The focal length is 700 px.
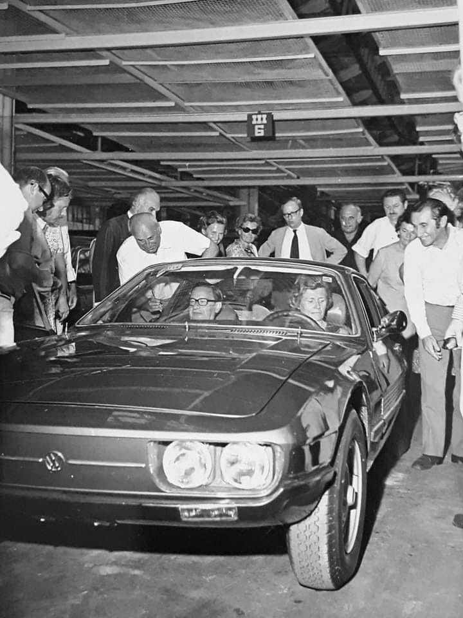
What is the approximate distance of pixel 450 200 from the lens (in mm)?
6129

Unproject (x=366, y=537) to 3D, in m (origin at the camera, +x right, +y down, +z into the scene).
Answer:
(0.70, 1.18, 3.62)

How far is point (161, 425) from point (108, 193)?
42.9 feet

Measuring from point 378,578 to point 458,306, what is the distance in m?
1.66

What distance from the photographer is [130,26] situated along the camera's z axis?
5742 mm

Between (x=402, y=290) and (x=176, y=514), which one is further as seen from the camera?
(x=402, y=290)

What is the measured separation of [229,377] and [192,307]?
1.36m

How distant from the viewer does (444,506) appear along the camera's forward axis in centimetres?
416

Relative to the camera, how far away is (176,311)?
4.27 metres

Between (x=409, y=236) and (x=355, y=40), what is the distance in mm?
2167

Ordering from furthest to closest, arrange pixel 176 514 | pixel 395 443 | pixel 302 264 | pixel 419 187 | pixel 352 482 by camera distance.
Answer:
pixel 419 187, pixel 395 443, pixel 302 264, pixel 352 482, pixel 176 514

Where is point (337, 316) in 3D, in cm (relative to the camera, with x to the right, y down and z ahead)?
(62, 4, 408)

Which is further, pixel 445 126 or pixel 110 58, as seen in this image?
pixel 445 126

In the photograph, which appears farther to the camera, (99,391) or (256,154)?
(256,154)

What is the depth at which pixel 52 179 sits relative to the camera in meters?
5.32

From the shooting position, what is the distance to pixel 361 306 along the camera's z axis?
13.6 feet

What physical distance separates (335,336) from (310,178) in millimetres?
9173

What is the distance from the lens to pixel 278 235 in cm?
748

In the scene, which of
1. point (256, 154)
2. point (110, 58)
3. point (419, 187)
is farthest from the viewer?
point (419, 187)

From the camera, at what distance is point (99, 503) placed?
2.52 meters

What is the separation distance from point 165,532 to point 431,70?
16.2 ft

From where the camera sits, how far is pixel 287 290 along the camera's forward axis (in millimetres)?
4152

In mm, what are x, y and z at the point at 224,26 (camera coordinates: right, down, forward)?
(-54, -2270, 5660)
